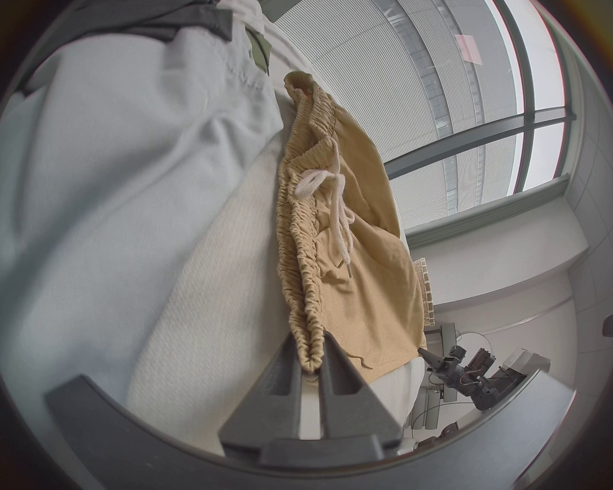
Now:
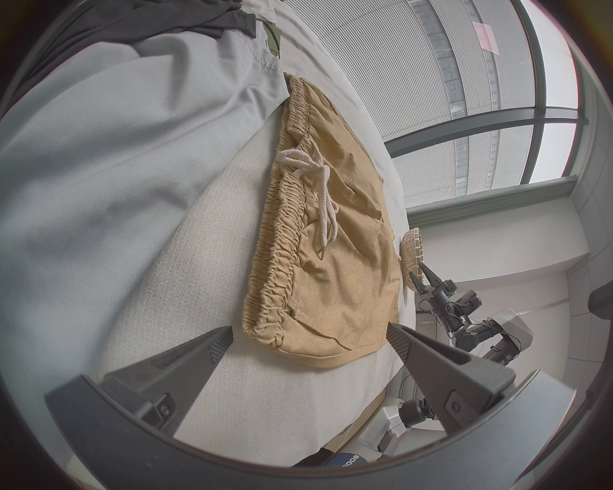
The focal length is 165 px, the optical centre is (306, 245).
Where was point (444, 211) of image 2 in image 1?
[439, 229]
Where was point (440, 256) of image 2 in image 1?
[441, 276]
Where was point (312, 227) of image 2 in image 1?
moved
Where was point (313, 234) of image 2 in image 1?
moved
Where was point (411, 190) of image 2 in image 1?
[406, 213]
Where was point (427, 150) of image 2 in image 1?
[418, 171]
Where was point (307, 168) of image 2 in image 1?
moved
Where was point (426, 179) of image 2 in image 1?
[418, 200]
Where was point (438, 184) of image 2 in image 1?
[431, 204]
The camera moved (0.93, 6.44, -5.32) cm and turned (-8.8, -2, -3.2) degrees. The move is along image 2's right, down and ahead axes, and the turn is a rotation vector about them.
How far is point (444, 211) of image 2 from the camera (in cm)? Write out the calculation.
In image 1: (439, 229)
Lens distortion: too large to triangulate
Depth by eye ≈ 148.9 cm
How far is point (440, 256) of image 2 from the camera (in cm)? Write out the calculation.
In image 1: (441, 276)
Lens distortion: too large to triangulate
Depth by eye ≈ 161.2 cm
